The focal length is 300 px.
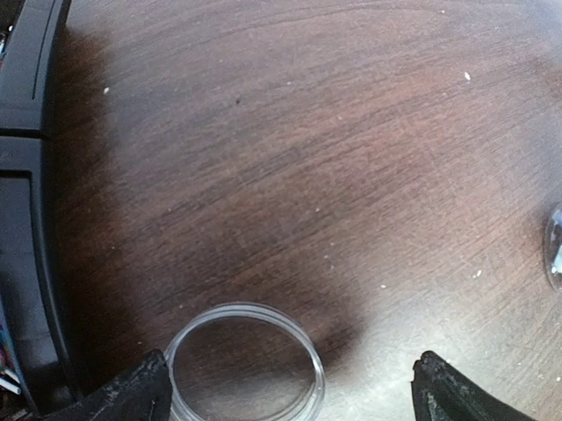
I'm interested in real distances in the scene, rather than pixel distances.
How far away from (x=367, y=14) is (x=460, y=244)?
0.448 feet

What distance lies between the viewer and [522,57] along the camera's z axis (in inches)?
5.84

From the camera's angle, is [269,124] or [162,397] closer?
[162,397]

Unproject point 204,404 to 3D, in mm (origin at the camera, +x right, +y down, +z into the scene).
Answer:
(-38, 83, 111)

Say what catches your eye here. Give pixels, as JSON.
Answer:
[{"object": "clear round lid", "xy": [244, 361]}]

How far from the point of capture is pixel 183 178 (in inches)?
4.76

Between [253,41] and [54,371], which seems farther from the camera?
[253,41]

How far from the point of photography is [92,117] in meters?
0.120

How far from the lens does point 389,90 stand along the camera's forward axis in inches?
5.25

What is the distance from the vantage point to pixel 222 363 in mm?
114

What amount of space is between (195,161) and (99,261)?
0.208 ft

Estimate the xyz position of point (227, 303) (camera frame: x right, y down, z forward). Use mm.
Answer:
(-25, 35, 117)

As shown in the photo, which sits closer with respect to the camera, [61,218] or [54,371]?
[54,371]

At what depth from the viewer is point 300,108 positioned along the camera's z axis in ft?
0.421

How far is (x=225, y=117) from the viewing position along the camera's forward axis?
12.5 centimetres

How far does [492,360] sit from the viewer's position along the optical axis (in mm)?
123

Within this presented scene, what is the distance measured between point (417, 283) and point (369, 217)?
0.039m

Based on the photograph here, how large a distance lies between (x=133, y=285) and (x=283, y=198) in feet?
0.249
